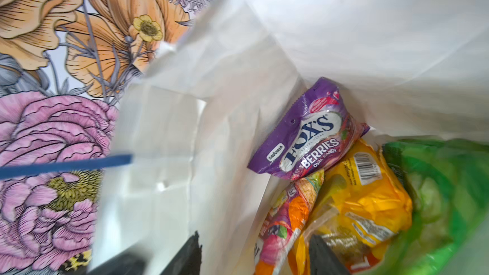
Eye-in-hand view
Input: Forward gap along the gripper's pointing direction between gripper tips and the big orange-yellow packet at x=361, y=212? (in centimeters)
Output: 7 centimeters
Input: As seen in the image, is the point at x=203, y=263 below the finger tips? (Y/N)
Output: Y
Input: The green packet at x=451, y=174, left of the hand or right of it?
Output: Right
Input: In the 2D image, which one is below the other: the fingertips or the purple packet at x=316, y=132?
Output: The fingertips
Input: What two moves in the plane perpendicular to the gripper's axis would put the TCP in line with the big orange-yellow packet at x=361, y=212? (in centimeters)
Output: Right: 11 centimeters, down: 6 centimeters
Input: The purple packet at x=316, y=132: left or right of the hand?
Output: Right
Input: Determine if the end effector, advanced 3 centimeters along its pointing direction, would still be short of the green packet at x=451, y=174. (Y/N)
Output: Y
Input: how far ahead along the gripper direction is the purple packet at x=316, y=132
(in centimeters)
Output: 13 centimeters
